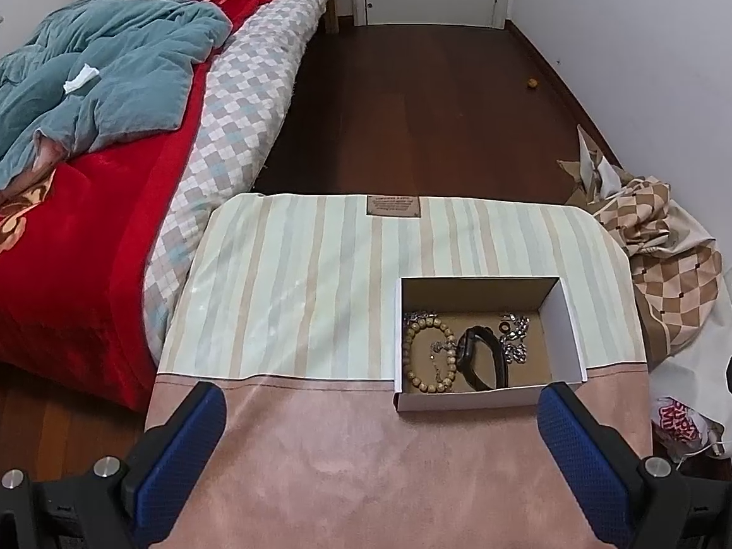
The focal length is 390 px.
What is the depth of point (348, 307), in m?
0.448
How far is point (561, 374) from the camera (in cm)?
36.8
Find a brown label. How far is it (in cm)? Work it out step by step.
Pixel: (378, 206)
Opposite edges: (366, 205), (420, 207)
Apparent span = √((420 − 366)² + (207 − 205)²) = 54 px
True span ≈ 7.5 cm
Distance = focal length × true span ÷ apparent span = 390 × 7.5 ÷ 54 = 54.2 cm
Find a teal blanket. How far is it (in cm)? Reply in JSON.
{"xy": [146, 47], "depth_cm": 63.2}
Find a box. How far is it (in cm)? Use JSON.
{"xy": [462, 301], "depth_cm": 42.2}
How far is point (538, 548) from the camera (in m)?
0.289
